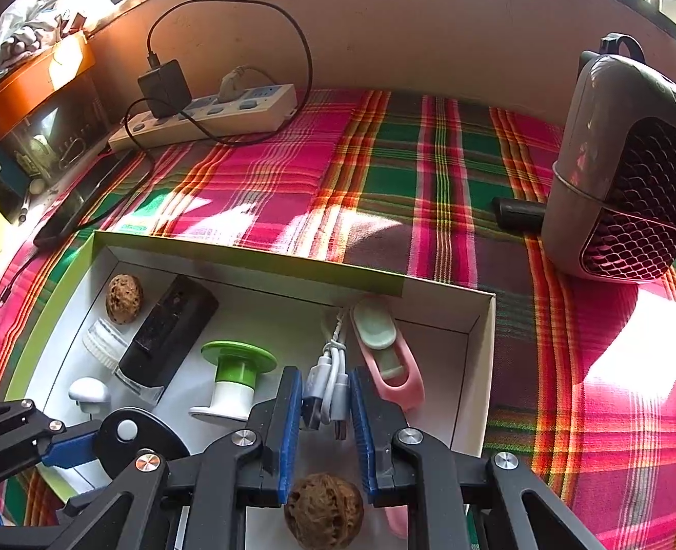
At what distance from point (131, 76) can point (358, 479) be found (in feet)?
1.962

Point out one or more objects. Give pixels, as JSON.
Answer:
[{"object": "white USB cable", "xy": [330, 379]}]

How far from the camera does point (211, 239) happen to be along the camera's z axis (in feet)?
0.648

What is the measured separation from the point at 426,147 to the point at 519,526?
0.260 meters

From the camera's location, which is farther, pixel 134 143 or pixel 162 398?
pixel 134 143

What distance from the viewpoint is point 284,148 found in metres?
0.260

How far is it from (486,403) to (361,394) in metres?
0.043

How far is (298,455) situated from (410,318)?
80 mm

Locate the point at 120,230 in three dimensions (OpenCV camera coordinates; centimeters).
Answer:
(-18.4, -4.2, 22.2)

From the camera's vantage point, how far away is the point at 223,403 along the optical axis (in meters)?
0.105

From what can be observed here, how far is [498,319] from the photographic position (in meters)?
0.147

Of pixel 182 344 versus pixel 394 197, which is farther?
pixel 394 197

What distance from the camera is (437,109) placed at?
0.292 m

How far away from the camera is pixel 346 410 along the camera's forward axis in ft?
0.368

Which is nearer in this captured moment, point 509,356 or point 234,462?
point 234,462

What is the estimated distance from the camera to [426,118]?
0.279 metres

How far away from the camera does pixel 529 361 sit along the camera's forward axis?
13.2 cm

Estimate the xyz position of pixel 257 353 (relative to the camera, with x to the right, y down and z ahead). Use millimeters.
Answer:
(-30, 29, 115)
